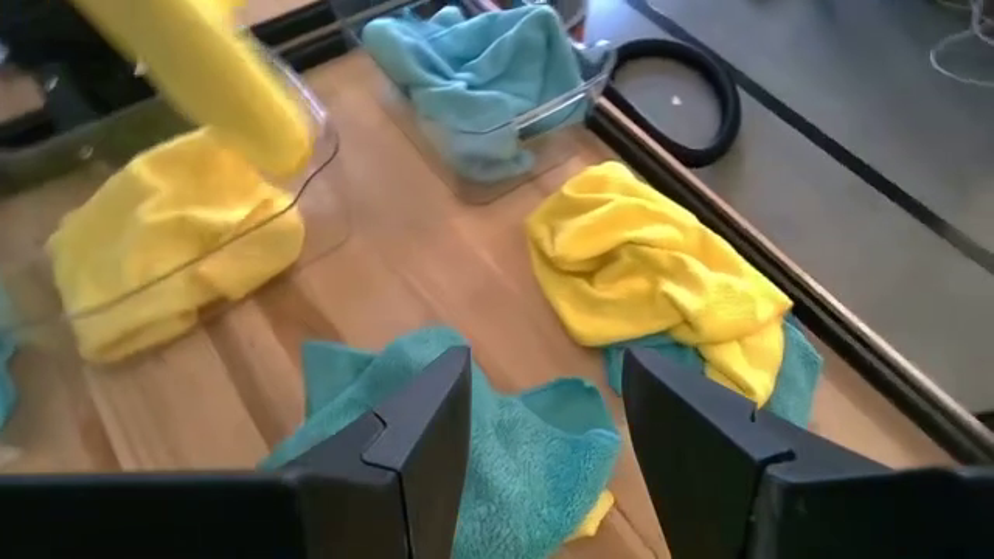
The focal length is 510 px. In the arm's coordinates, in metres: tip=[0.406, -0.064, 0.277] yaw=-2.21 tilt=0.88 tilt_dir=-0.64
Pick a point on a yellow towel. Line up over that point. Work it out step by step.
Yellow towel: pixel (643, 277)
Spot straight below the gripper: (521, 498)
Offset right in the picture ≈ 0.101 m
Offset up in the picture ≈ 0.166 m
Picture right, in the arm's axes = (cos(yaw), sin(yaw)) = (cos(-2.21), sin(-2.21)) = (-0.597, -0.803)
Picture up, in the arm's axes = (-sin(yaw), cos(yaw)) = (0.803, -0.597)
Move = offset right × picture right + offset up × picture up = 0.101 × (-0.597, -0.803) + 0.166 × (0.803, -0.597) = (0.073, -0.180) m
New position = tip + move = (0.406, -0.064) + (0.073, -0.180) = (0.479, -0.244) m
Distance to move = √(0.073² + (-0.180)²) = 0.194 m
Lined up before the move (within 0.02 m)? 0.194 ≥ 0.02, so no
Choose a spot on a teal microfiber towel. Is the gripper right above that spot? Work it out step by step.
Teal microfiber towel: pixel (544, 435)
Spot straight below the gripper: (521, 498)
Offset right in the picture ≈ 0.018 m
Offset up in the picture ≈ 0.045 m
Picture right, in the arm's axes = (cos(yaw), sin(yaw)) = (cos(-2.21), sin(-2.21)) = (-0.597, -0.803)
Picture up, in the arm's axes = (-sin(yaw), cos(yaw)) = (0.803, -0.597)
Move = offset right × picture right + offset up × picture up = 0.018 × (-0.597, -0.803) + 0.045 × (0.803, -0.597) = (0.025, -0.041) m
New position = tip + move = (0.406, -0.064) + (0.025, -0.041) = (0.431, -0.105) m
Distance to move = √(0.025² + (-0.041)²) = 0.048 m
Lined up (within 0.02 m)? 0.048 ≥ 0.02, so no
